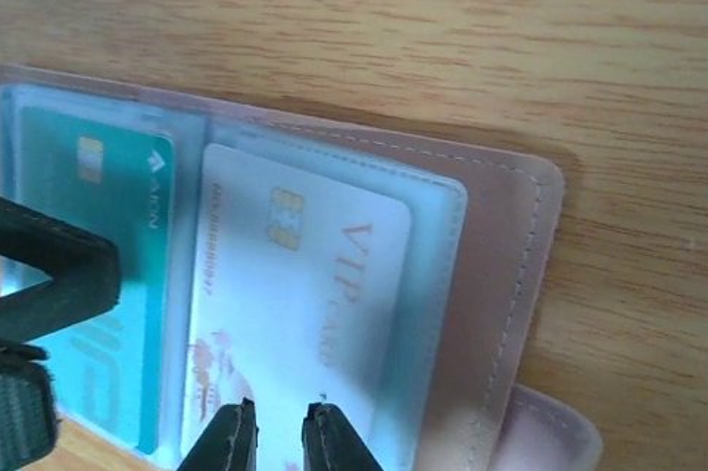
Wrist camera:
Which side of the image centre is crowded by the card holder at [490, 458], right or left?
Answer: right
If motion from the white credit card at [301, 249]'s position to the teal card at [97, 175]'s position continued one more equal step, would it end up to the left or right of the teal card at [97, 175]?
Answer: left
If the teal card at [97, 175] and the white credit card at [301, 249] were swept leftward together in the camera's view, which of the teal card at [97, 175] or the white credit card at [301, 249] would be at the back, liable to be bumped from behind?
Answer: the white credit card
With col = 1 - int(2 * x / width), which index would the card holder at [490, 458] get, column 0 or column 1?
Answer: column 0
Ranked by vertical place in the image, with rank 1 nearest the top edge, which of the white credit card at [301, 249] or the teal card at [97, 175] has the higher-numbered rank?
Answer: the white credit card
